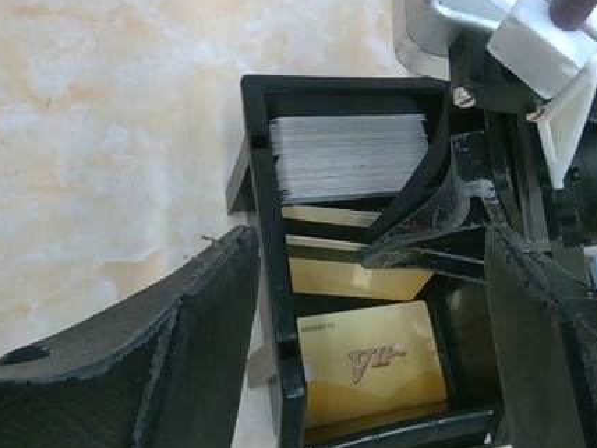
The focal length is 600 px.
Still short of the gold card @ (371,353) after the jaws advance 10 cm straight ahead? True or false? Answer: False
